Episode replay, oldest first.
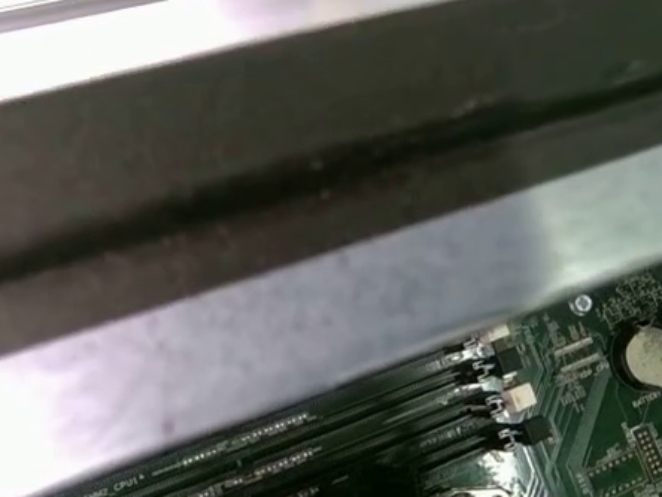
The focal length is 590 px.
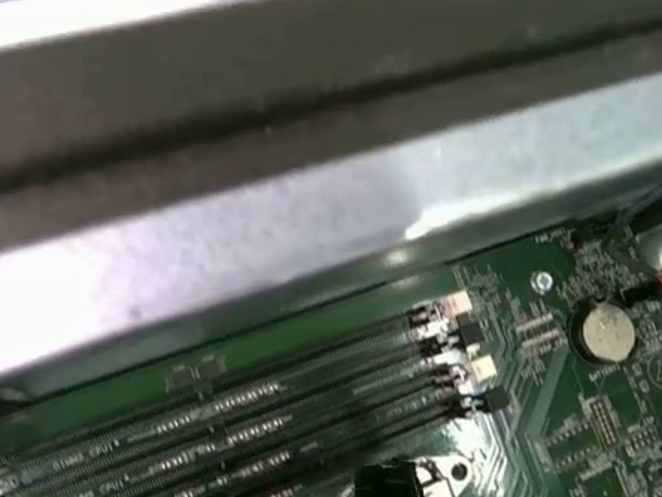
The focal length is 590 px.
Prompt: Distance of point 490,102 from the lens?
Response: approximately 4.1 cm

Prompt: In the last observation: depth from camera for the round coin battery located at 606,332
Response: approximately 19.7 cm

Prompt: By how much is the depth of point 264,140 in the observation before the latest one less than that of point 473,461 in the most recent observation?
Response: 15.4 cm

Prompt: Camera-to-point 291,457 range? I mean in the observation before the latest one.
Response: approximately 16.8 cm

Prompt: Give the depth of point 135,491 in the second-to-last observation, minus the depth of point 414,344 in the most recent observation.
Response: -2.7 cm

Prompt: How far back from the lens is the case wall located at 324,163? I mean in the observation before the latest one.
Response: approximately 3.1 cm

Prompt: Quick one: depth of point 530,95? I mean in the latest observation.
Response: approximately 4.2 cm

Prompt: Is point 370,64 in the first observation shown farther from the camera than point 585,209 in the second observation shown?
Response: no

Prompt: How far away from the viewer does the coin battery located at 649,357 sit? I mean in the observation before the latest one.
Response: approximately 18.6 cm

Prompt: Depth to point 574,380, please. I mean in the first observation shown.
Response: approximately 18.7 cm

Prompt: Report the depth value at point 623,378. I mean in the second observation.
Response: approximately 20.1 cm

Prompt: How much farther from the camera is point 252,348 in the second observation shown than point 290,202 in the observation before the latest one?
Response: 15.0 cm

